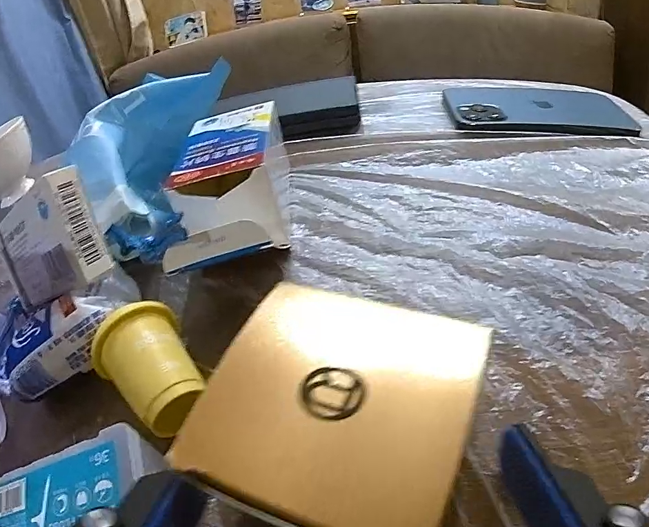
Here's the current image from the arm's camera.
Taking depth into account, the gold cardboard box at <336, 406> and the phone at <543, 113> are 259mm apart.
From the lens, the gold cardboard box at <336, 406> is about 82mm away.
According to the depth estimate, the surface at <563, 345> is 127mm from the camera.
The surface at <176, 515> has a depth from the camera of 76mm.
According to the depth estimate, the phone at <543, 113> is 250mm from the camera.
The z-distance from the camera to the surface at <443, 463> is 70mm.
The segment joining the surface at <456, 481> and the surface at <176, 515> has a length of 75mm.
